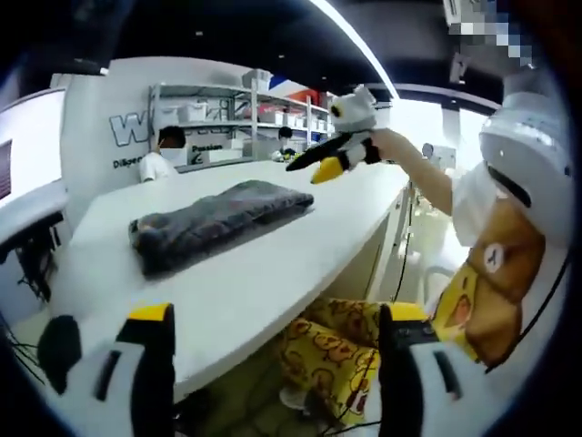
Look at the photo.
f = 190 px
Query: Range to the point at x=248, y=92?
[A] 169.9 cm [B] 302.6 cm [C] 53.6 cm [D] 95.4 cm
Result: B
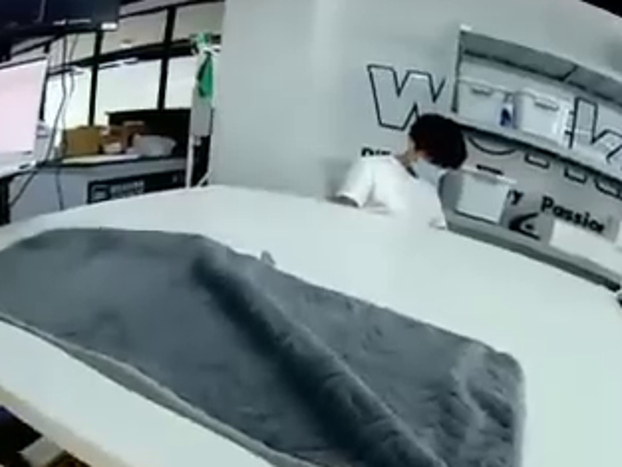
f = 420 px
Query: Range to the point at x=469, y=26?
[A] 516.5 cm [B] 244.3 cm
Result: B
